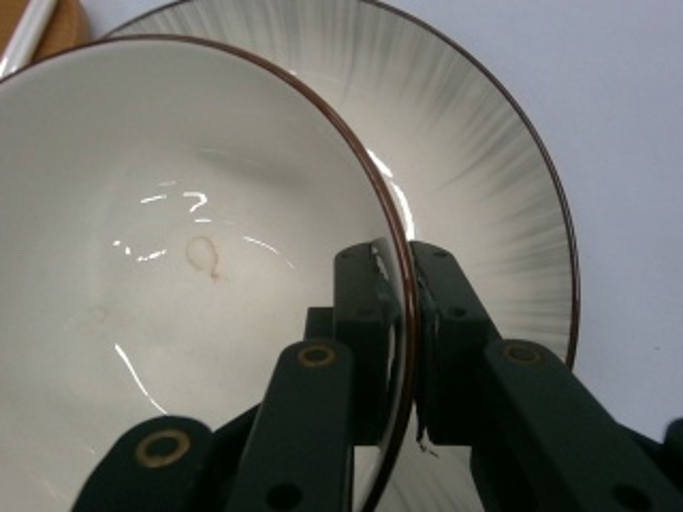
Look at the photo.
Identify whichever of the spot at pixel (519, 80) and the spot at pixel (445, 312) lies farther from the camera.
the spot at pixel (519, 80)
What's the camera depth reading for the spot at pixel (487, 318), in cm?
7 cm
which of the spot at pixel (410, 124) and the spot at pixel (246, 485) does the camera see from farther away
the spot at pixel (410, 124)
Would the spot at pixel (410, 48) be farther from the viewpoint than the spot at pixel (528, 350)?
yes
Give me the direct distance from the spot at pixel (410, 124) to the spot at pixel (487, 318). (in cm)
9 cm
